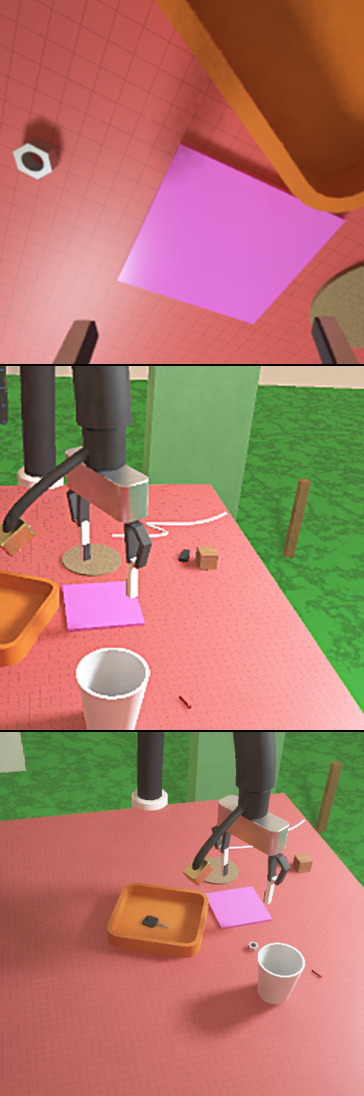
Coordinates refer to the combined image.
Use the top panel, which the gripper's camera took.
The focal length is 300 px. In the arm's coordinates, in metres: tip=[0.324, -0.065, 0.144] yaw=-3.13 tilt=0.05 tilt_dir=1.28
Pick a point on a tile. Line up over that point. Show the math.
Tile: at (224, 238)
Going straight down, the gripper lands at: (206, 252)
Error right in the picture ≈ 0.010 m
Error up in the picture ≈ 0.011 m
Picture right, in the arm's axes = (cos(yaw), sin(yaw)) = (cos(-3.13), sin(-3.13)) = (-1.000, -0.012)
Picture up, in the arm's axes = (-sin(yaw), cos(yaw)) = (0.012, -1.000)
Move = error right × picture right + error up × picture up = 0.010 × (-1.000, -0.012) + 0.011 × (0.012, -1.000) = (-0.010, -0.011) m
Goal = tip + move = (0.324, -0.065) + (-0.010, -0.011) = (0.314, -0.076) m
Length of the move = √((-0.010)² + (-0.011)²) = 0.015 m
Lined up to begin with (within 0.02 m)? 0.015 < 0.02, so yes
